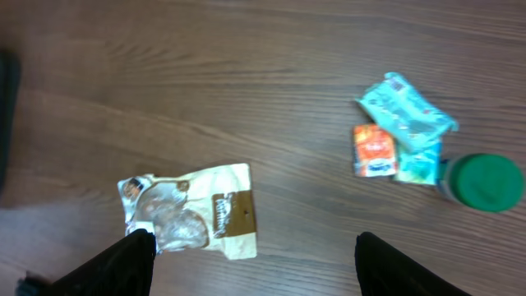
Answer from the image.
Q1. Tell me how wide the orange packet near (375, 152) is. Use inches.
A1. 2.1 in

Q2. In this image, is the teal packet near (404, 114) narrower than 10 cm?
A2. yes

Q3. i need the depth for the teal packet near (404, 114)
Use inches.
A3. 14.0 in

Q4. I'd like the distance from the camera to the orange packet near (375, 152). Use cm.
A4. 37.7 cm

